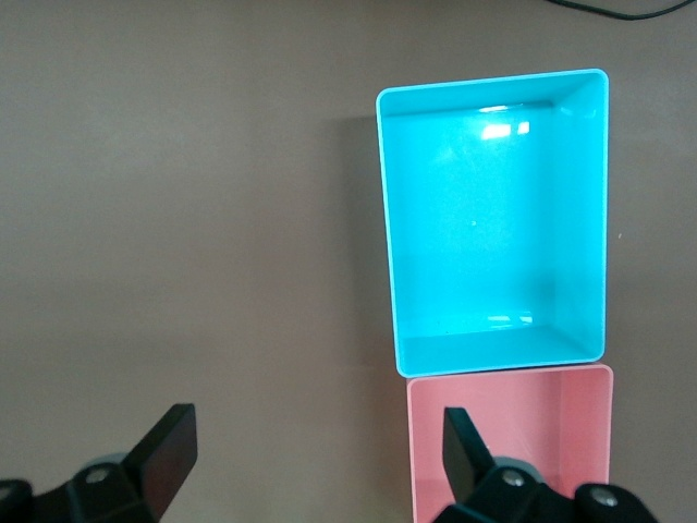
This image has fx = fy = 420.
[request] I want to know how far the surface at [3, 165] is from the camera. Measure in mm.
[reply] Approximately 556 millimeters
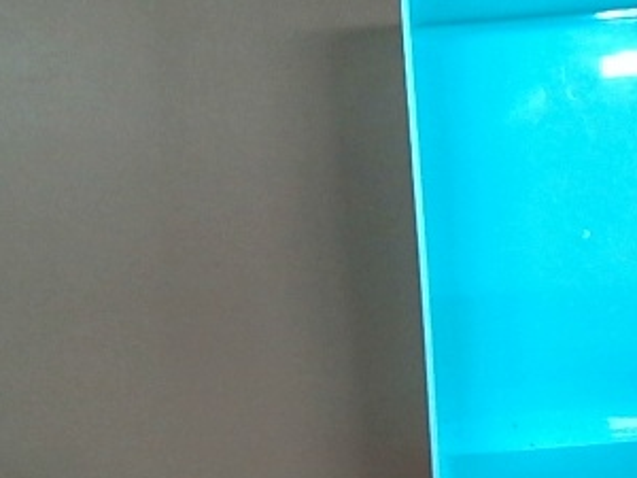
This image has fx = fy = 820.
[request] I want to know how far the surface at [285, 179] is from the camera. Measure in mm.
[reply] Approximately 573 millimeters
